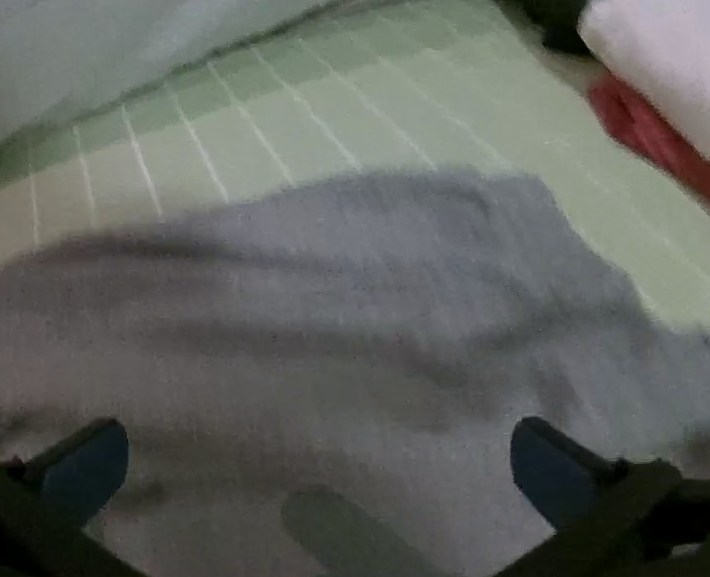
estimated depth of the surface at (642, 445):
20.2 cm
the surface at (514, 116) observed depth:
37.2 cm
the surface at (632, 178) observed depth:
32.6 cm
depth to the surface at (227, 23):
40.3 cm
the surface at (315, 256) range from camera:
28.6 cm
camera range to the surface at (261, 398):
23.3 cm
measured depth of the surface at (623, 110):
34.9 cm
